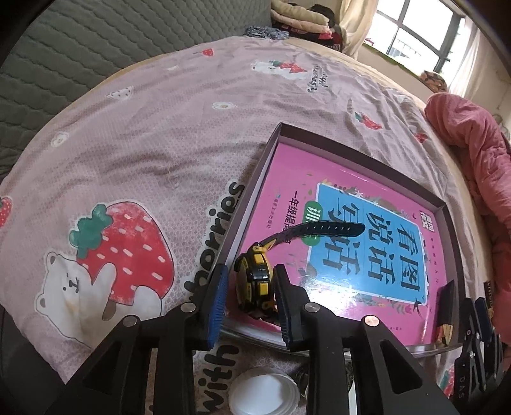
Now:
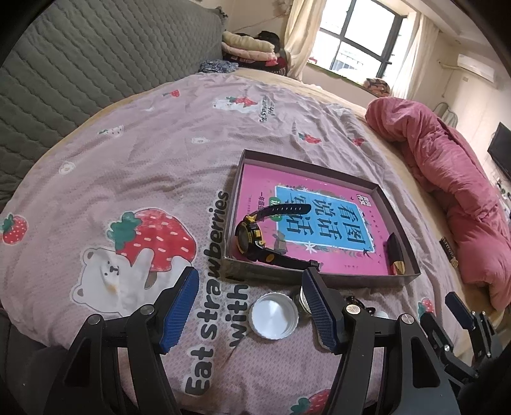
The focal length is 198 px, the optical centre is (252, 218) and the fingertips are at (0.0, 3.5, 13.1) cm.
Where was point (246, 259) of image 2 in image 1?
[243, 315]
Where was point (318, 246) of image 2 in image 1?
[361, 296]
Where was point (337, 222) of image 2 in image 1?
[393, 254]
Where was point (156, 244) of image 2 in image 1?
[122, 261]
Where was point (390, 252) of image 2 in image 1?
[441, 305]
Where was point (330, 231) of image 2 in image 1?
[382, 270]
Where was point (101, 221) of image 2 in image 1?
[67, 216]
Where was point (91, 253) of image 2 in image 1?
[53, 258]
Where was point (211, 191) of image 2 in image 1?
[219, 181]
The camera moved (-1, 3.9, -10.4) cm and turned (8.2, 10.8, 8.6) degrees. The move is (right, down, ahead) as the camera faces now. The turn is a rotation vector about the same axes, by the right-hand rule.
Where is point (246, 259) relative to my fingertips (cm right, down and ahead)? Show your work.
In image 1: (243, 315)
Lens distortion: small
With the camera's turn undone = (243, 315) rotated by (-8.2, -10.8, -8.6) degrees = (221, 359)
Shift in y = 359 - 259 = 100 px
Pixels from centre = 359 - 218 = 141 px
Depth = (focal length · move down - pixels from centre · move ahead) / shift = (198 · 3.9 - 141 · (-10.4)) / 100 = (772.2 - (-1466.4)) / 100 = 2238.6 / 100 = 22.4 cm
Right of the camera = (x - centre x) · depth / focal length = (246 - 252) · 22.4 / 198 = -0.7 cm
Down from the camera = (y - centre y) · depth / focal length = (259 - 218) · 22.4 / 198 = 4.6 cm
Offset = (right, down, depth) - fingertips = (-0.7, 4.6, 22.4) - (0.0, 3.5, 13.1) = (-0.7, 1.1, 9.3) cm
Between the fingers? no
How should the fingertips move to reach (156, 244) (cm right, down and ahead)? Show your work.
In image 1: (122, 261)
Lens distortion: too large to triangulate
Estimated depth ≈ 21.0 cm
Right of the camera ≈ -11.2 cm
Down from the camera ≈ 3.0 cm
Offset = (right, down, depth) - fingertips = (-11.2, 3.0, 21.0) - (0.0, 3.5, 13.1) = (-11.2, -0.5, 7.9) cm
Between the fingers? no
